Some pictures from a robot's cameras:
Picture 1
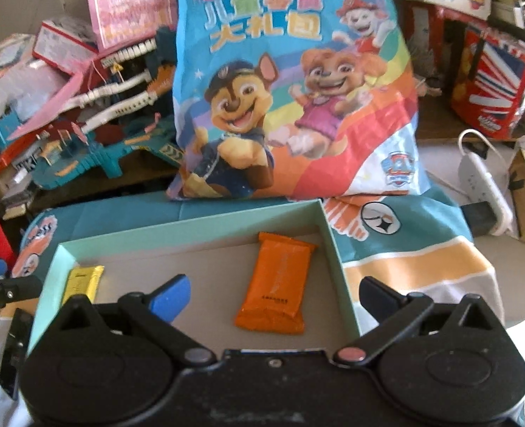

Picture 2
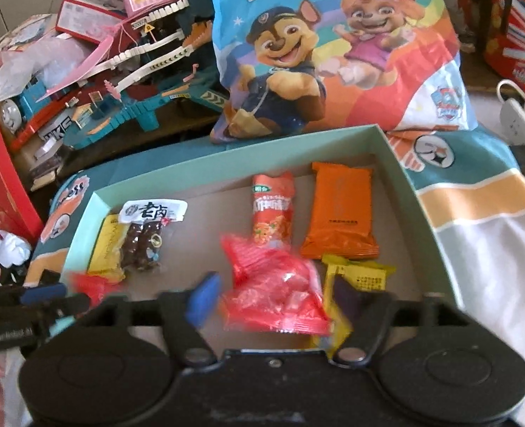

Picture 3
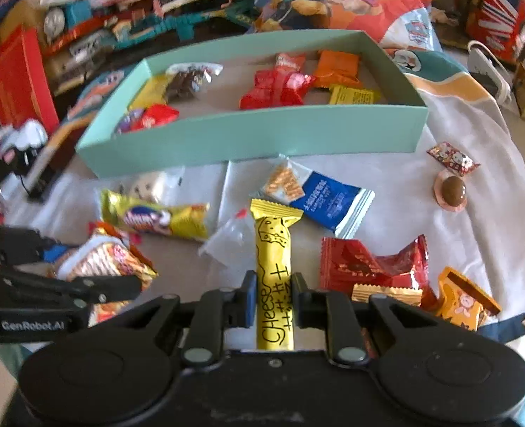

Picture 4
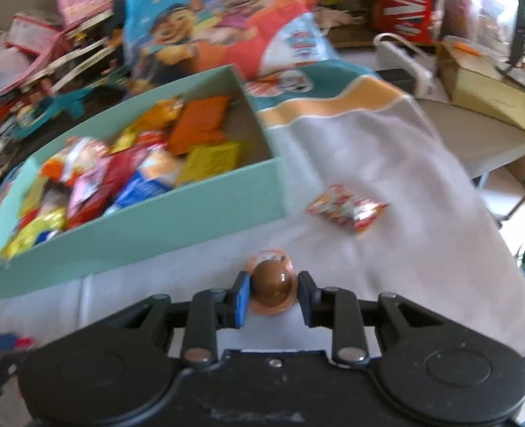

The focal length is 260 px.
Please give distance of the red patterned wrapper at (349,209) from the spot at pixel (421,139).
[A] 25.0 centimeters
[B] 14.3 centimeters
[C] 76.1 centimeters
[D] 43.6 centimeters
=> [B]
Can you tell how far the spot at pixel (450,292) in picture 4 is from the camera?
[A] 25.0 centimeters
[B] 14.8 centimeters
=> [B]
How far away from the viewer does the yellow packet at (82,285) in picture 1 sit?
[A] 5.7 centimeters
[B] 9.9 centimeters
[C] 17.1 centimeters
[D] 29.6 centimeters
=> [D]
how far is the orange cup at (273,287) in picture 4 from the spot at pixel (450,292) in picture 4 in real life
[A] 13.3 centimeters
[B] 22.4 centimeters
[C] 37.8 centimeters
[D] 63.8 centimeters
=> [A]
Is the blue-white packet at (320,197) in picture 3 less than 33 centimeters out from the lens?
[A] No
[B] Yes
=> [B]
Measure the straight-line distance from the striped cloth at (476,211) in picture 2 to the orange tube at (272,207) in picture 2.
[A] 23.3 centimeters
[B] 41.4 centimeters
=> [A]
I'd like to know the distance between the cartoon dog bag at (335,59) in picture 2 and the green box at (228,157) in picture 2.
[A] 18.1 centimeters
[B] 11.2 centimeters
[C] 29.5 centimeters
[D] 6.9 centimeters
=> [A]
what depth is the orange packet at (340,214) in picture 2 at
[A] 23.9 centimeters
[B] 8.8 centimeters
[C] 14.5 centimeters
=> [A]
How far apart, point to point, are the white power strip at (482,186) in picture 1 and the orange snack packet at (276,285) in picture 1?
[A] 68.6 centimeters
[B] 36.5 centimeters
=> [B]
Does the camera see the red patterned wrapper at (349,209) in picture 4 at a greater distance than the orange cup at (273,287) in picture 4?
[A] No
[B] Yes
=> [B]
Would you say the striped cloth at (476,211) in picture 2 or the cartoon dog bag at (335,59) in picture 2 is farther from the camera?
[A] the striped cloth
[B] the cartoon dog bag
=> [B]
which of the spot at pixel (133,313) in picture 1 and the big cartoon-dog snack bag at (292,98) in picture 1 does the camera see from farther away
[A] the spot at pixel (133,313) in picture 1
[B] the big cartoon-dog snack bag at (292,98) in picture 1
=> [B]
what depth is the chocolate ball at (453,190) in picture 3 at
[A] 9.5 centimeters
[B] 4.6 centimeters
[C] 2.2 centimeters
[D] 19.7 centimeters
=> [D]
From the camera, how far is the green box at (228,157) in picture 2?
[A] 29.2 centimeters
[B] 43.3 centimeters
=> [A]
